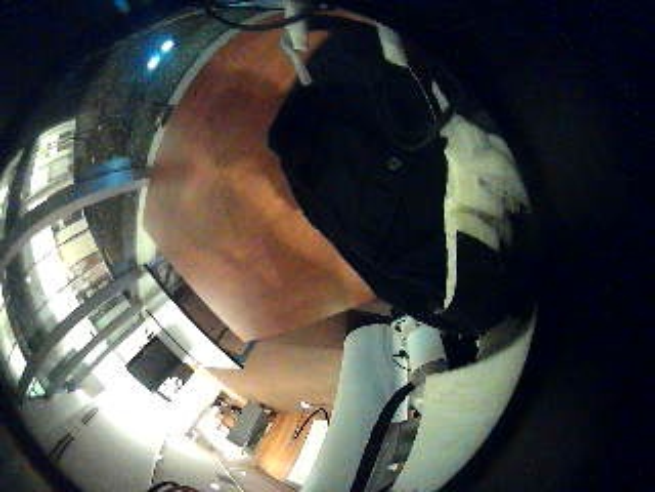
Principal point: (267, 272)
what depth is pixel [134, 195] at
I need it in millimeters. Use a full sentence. Looking through the camera, pixel [134, 195] is about 824 mm away.
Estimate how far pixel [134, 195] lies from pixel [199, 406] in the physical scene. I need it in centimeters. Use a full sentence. Pixel [134, 195] lies at a distance from pixel [199, 406] of about 773.2 cm.
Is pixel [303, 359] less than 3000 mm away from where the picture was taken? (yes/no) yes
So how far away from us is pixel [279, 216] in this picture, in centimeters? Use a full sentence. From the viewpoint of this photo, pixel [279, 216] is 26.1 cm away.
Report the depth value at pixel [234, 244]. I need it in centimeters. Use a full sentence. Along the camera's viewing axis, pixel [234, 244] is 33.8 cm out.
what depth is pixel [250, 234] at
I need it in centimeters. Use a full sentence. Along the camera's viewing axis, pixel [250, 234] is 30.6 cm out.
